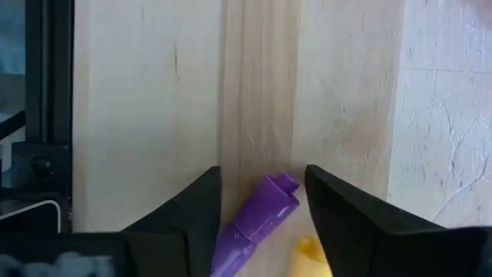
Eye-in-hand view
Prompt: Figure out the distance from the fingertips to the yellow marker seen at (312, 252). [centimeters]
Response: Around 3.4 cm.

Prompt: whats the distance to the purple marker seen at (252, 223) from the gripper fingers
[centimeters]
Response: Around 2.0 cm.

